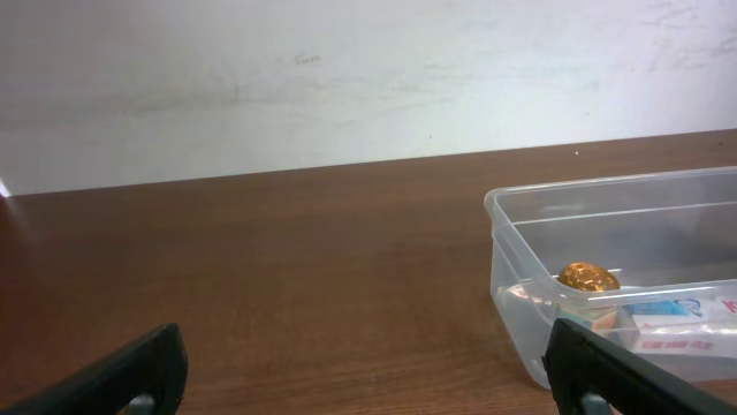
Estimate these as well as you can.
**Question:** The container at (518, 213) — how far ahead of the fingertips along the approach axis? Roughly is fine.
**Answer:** Approx. 21 cm

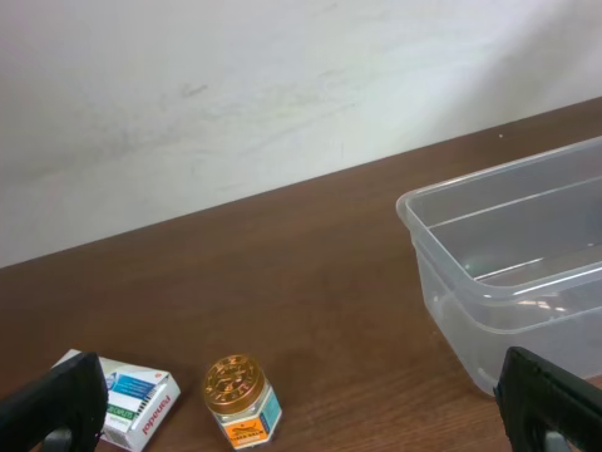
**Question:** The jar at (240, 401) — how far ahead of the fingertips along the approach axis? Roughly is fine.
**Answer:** Approx. 11 cm

